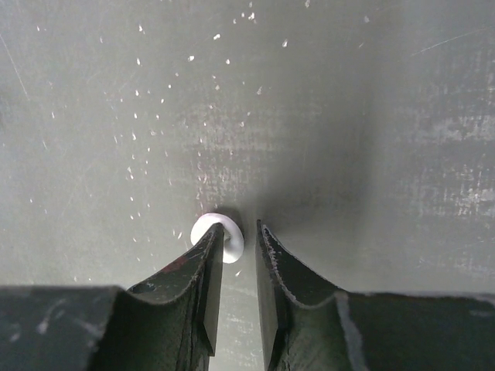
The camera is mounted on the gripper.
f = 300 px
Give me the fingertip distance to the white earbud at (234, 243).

10 mm

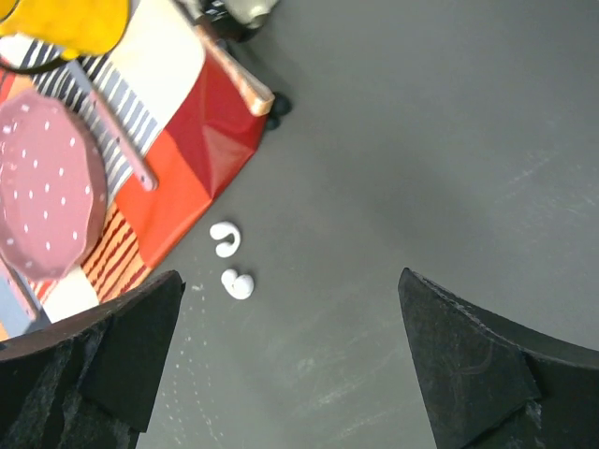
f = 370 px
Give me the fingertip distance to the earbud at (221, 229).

153 mm

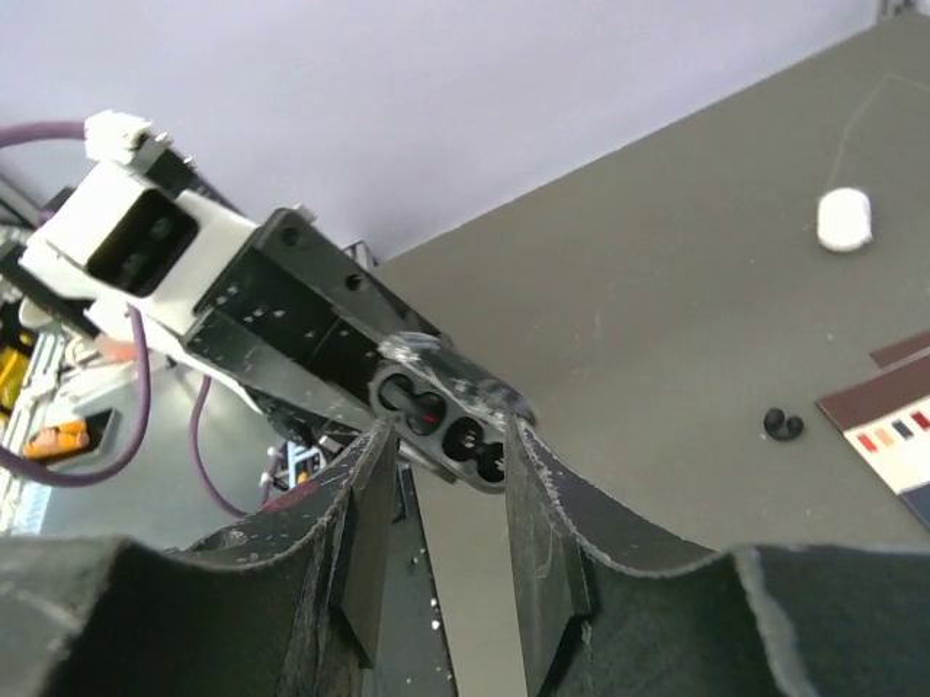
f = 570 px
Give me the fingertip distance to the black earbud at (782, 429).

378 mm

